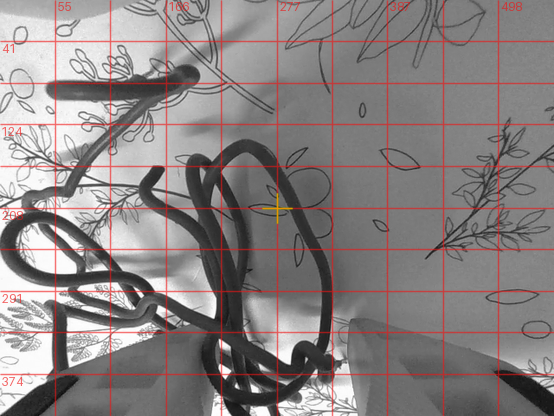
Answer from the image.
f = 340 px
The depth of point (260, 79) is 0.084 m.
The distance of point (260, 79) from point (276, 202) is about 0.032 m.
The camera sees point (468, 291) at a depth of 0.087 m.
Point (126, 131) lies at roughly 0.099 m from the camera.
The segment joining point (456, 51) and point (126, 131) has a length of 0.088 m.
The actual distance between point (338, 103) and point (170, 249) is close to 0.067 m.
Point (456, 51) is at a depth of 0.072 m.
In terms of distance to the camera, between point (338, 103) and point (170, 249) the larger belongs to point (170, 249).
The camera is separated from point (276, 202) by 0.093 m.
